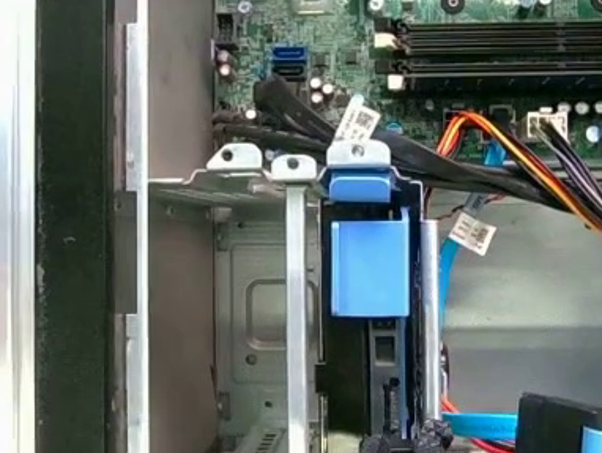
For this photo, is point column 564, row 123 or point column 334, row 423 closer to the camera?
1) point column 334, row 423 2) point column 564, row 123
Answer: 1)
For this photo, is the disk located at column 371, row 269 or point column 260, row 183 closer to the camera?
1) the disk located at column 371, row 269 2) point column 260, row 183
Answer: 1)
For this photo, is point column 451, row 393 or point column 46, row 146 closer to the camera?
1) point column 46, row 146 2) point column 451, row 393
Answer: 1)
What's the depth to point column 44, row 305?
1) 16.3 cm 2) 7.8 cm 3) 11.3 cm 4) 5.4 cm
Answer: 1)
